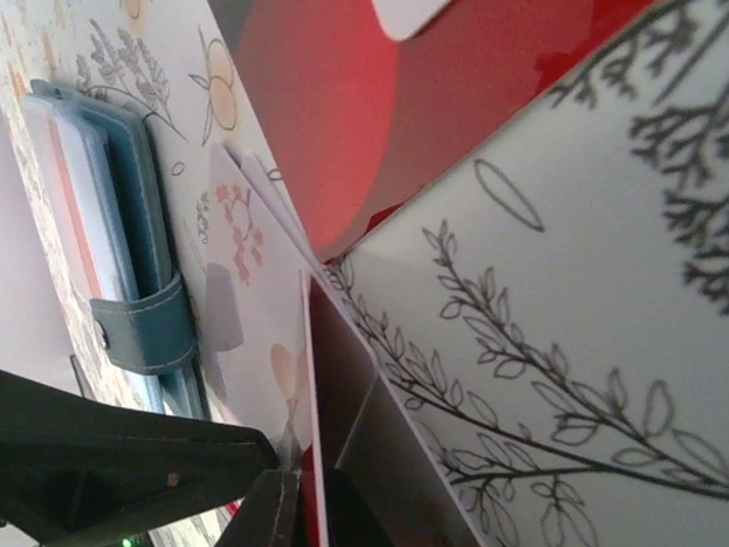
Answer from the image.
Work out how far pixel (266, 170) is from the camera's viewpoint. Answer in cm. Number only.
9.3
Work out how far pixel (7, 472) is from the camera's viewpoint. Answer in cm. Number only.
11.7
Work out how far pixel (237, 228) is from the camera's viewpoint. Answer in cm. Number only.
10.8
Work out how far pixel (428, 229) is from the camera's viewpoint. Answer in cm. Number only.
6.4
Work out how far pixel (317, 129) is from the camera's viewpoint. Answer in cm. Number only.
7.6
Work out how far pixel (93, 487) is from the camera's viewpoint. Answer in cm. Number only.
13.6
